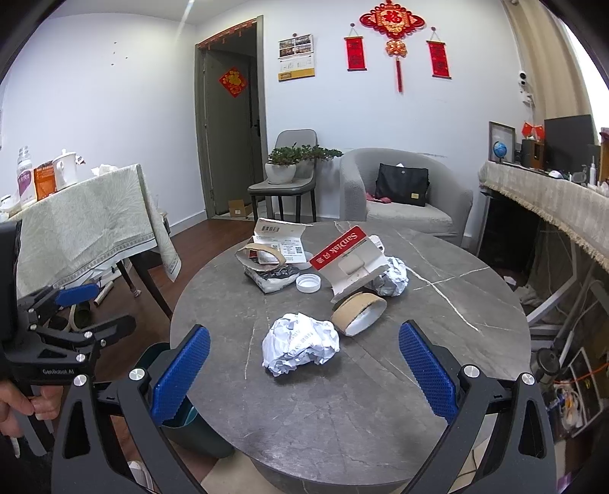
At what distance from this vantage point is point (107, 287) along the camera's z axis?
1163 mm

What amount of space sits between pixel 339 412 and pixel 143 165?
2240mm

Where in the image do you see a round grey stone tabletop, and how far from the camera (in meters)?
(437, 304), 0.246 meters

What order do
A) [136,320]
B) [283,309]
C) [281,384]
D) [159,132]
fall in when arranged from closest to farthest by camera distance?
1. [281,384]
2. [283,309]
3. [136,320]
4. [159,132]

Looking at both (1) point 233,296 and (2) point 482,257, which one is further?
(2) point 482,257

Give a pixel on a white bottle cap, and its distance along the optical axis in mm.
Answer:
[308,283], 298 mm

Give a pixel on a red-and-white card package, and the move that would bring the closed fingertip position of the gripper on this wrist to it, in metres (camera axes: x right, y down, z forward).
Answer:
(348,260), offset (0.052, -0.031, 0.142)

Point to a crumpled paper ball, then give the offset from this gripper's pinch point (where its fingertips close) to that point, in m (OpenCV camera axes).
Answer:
(300, 344), offset (-0.004, 0.030, 0.039)

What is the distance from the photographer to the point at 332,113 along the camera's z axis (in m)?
1.510

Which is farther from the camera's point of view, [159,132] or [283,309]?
[159,132]

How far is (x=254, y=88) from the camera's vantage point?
2.332 meters

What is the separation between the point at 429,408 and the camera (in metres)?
0.133

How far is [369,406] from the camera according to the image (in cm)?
14.6

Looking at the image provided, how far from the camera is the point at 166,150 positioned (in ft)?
5.802

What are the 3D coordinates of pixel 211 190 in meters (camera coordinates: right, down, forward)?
(-1.026, -0.738, 2.399)

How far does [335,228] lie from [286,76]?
173.5 cm

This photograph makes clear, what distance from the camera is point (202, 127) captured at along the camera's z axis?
2051 mm

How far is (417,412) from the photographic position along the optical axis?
0.436ft

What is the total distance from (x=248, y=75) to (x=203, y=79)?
66.4 cm

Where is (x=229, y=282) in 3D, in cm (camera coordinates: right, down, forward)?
(-10.4, 3.7, 31.5)

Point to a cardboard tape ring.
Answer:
(360, 313)

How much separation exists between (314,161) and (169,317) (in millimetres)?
1376
